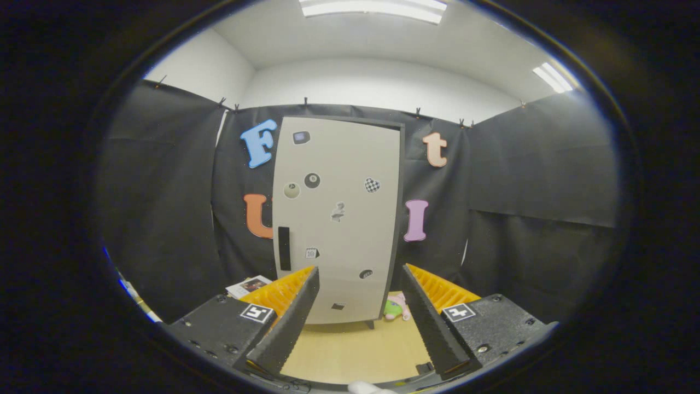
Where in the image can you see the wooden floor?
[356,349]

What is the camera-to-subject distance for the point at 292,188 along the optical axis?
1.620 feet

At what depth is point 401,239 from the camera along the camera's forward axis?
1126 mm

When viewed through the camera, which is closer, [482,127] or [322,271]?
[322,271]

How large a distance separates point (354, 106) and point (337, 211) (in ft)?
3.20

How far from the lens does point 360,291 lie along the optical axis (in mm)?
547

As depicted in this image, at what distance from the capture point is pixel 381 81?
111.7 centimetres

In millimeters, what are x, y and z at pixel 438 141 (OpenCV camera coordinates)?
(592, -512, 1111)

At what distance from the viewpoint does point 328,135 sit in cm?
49.8

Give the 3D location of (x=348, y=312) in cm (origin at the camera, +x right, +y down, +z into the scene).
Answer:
(-2.9, 46.3, 55.5)

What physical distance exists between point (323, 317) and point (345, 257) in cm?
32.3

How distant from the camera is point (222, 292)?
0.86 m

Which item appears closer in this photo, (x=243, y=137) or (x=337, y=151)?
(x=337, y=151)

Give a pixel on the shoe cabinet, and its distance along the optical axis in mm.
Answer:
(391,218), 534 mm

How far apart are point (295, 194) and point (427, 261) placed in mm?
1072

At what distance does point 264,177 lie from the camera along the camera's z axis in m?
1.01

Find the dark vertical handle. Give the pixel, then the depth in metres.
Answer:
[284, 248], 0.483 metres

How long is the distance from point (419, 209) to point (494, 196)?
1.716ft

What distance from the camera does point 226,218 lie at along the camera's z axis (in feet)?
3.11
